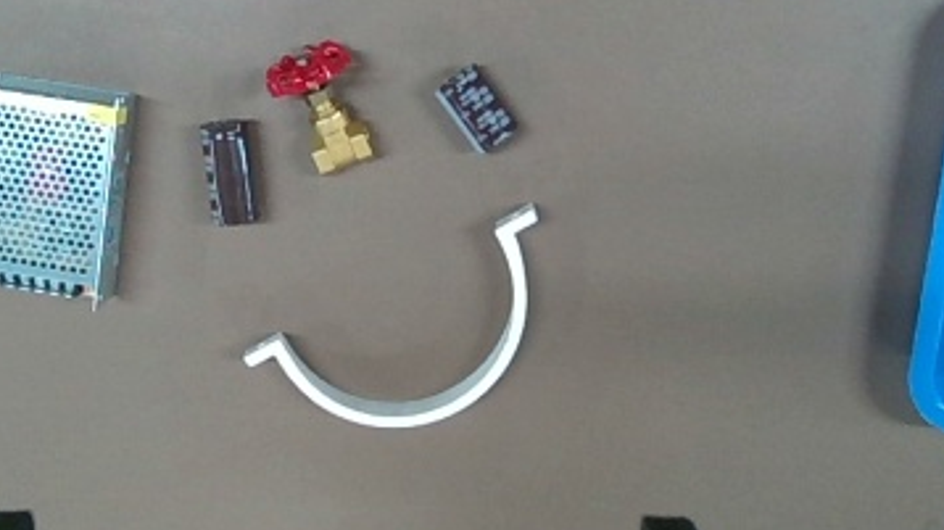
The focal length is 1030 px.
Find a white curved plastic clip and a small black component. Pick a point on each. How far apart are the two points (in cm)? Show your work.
White curved plastic clip: pixel (383, 412), depth ~ 63.7 cm
Small black component: pixel (225, 141), depth ~ 61.1 cm
Gap in the image plane ~ 19.2 cm
Depth gap = 63.7 - 61.1 = 2.6 cm
Distance = sqrt(gap in the image plane**2 + depth gap**2) = sqrt(19.2**2 + 2.6**2) = 19.4 cm
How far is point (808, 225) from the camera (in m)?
0.622
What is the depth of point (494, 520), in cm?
66.0
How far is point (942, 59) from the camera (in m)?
0.603
